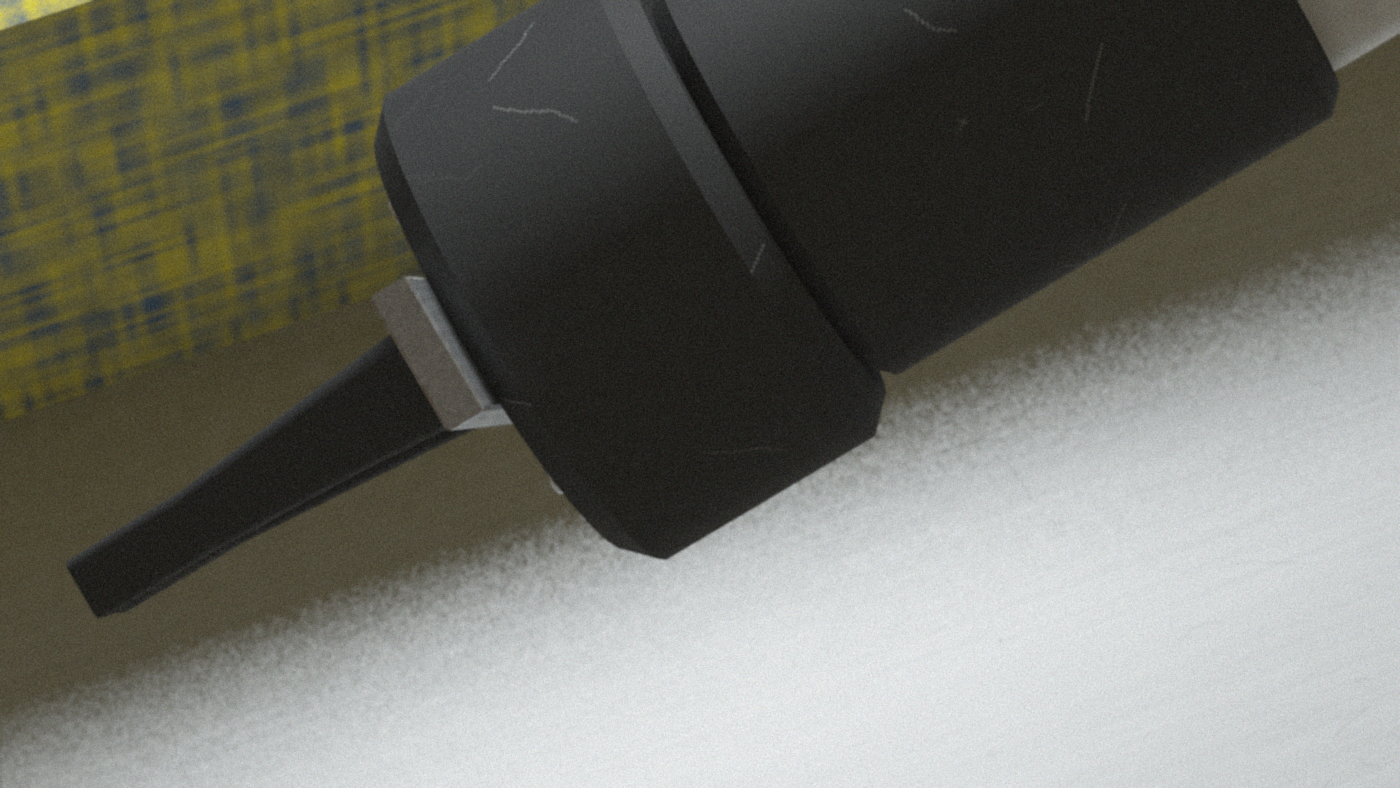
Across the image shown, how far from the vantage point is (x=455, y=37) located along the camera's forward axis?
942 millimetres

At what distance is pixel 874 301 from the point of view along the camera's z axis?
590mm

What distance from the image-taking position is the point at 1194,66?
0.581m

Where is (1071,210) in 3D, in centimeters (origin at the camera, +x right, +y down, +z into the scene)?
(4.9, -2.4, 59.0)

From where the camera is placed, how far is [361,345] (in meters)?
1.018

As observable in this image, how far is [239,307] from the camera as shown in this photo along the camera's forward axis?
100.5 cm

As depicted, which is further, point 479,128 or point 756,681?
point 756,681

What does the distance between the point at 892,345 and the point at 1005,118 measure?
0.037m

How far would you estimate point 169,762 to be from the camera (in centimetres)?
96.9

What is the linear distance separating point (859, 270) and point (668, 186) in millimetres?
29

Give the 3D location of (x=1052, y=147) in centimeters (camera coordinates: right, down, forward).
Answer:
(4.6, -3.2, 58.3)

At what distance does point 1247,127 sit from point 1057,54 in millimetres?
30

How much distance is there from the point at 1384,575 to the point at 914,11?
1.458 feet

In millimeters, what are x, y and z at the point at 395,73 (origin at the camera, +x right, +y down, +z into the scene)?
(-65, -68, 945)

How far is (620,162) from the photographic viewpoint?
580 millimetres

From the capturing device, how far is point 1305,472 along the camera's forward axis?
100.9cm

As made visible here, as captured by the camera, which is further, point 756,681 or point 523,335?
point 756,681

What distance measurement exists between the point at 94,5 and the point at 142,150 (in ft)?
0.193

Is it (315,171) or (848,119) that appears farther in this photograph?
(315,171)

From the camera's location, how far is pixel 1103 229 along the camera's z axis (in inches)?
23.51

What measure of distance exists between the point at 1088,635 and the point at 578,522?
11.7 centimetres
